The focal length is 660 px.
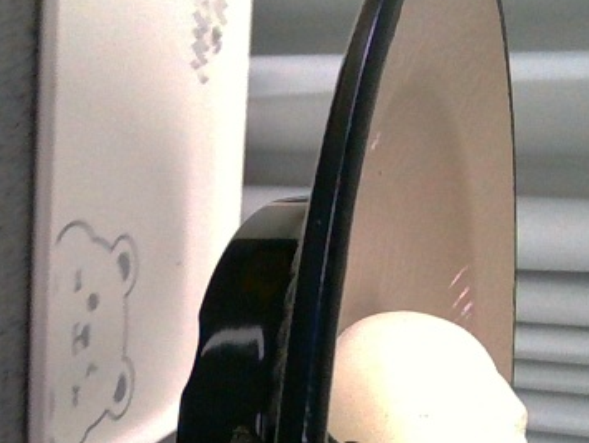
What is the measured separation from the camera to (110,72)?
0.328 metres

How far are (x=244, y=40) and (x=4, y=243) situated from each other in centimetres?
36.4

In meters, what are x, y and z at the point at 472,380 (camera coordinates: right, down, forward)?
(0.040, 0.036, 0.153)

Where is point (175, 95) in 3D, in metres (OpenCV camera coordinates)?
(-0.076, -0.079, 0.421)

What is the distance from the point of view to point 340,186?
0.261 ft

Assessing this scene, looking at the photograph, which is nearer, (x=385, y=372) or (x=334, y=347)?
(x=334, y=347)

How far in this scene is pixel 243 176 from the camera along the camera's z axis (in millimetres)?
613

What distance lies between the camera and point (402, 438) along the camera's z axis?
13.7 centimetres

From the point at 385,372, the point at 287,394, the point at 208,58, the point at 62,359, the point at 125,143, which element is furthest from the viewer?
the point at 208,58

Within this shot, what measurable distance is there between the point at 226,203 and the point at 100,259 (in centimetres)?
21.8

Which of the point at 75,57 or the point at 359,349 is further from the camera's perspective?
the point at 75,57

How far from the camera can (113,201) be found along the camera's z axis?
0.333 m

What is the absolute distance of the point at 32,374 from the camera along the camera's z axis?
0.261m

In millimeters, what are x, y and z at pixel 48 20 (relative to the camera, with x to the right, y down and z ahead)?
(-100, -81, 268)

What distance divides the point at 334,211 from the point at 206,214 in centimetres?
41.4

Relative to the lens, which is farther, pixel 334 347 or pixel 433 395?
pixel 433 395

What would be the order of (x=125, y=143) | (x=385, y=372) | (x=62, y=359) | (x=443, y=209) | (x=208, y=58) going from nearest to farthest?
1. (x=385, y=372)
2. (x=443, y=209)
3. (x=62, y=359)
4. (x=125, y=143)
5. (x=208, y=58)

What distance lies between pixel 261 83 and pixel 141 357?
28.4cm

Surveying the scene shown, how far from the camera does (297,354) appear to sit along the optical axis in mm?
75

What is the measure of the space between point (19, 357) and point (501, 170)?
19.6 centimetres

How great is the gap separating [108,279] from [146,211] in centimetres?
6.0

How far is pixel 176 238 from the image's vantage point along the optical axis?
1.399 feet

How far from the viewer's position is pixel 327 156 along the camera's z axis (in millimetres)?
81
